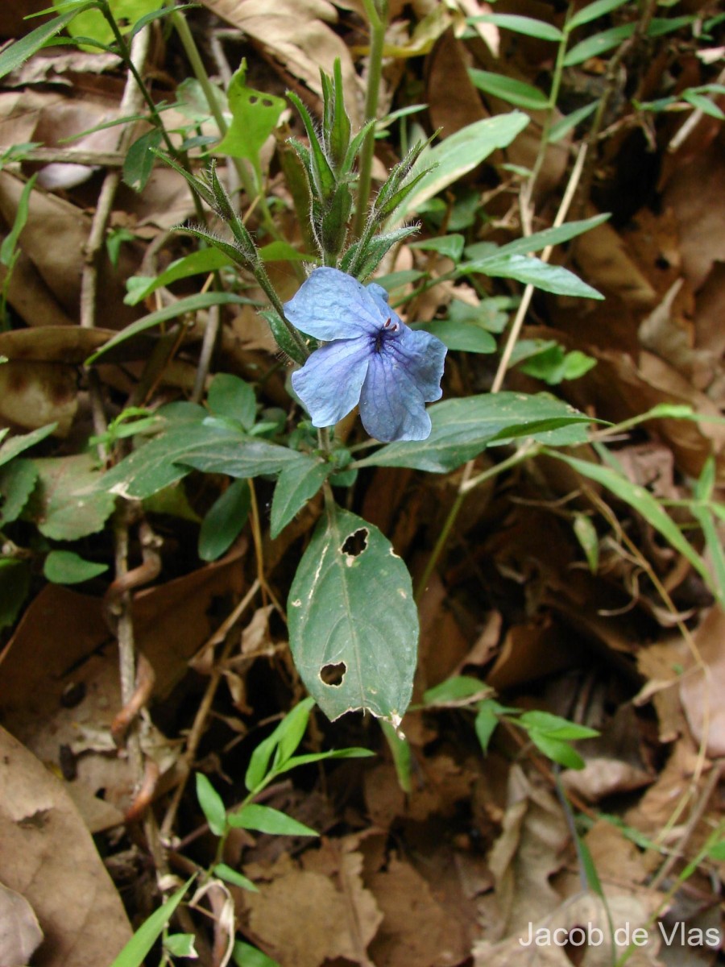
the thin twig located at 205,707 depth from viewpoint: 26.4 centimetres.
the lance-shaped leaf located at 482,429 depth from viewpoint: 23.0 centimetres.
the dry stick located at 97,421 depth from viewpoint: 27.4 centimetres.
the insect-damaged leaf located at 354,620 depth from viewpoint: 21.5 centimetres.
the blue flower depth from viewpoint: 19.2 centimetres.
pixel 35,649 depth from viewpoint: 25.1 centimetres.
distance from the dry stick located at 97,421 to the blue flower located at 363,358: 11.3 centimetres.
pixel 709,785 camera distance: 33.2 centimetres.
